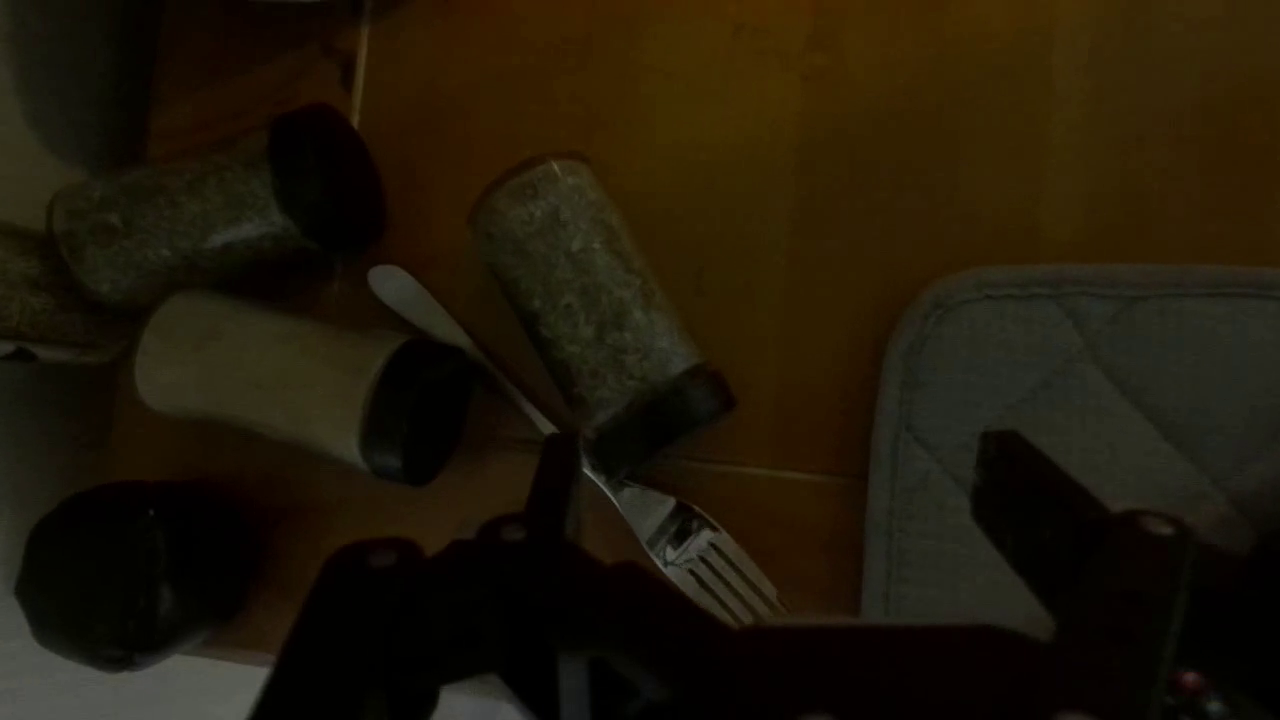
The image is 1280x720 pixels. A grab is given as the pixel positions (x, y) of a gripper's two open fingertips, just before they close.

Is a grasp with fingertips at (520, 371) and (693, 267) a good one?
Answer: Yes

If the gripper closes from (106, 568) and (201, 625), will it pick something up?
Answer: No

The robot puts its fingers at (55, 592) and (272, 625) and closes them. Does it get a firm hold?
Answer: Yes

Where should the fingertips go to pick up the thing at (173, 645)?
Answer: [[147, 446], [190, 685]]

